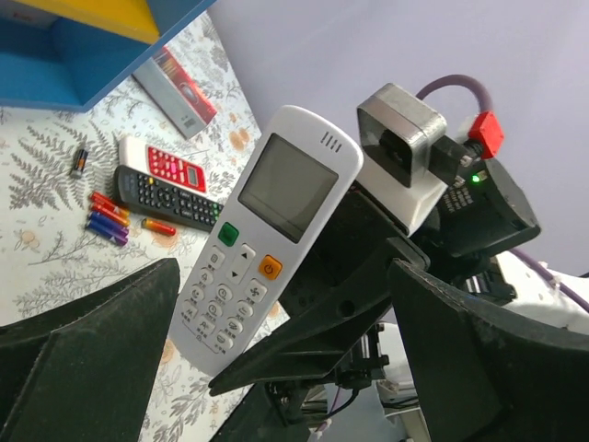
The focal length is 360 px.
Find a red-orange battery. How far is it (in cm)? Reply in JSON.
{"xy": [148, 223], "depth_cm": 41.7}
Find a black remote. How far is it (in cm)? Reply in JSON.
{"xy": [140, 192], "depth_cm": 39.9}
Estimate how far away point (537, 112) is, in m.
0.608
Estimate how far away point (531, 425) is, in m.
0.067
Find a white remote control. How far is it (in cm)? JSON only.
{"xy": [304, 166], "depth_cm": 15.4}
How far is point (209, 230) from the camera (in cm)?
50.2
